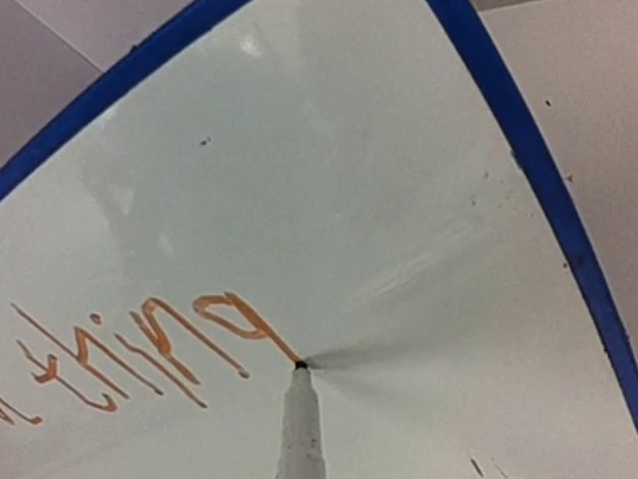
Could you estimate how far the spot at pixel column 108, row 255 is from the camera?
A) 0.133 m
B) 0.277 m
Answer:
A) 0.133 m
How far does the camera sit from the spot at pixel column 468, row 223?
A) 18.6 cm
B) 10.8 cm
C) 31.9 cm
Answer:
B) 10.8 cm
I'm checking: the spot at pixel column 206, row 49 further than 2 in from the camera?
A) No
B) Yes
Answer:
B) Yes
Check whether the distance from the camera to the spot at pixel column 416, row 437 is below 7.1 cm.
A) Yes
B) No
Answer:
B) No
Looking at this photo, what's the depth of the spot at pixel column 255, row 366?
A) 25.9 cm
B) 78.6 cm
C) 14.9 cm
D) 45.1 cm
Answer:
C) 14.9 cm
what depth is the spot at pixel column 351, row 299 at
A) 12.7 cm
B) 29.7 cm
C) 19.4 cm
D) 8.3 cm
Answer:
A) 12.7 cm
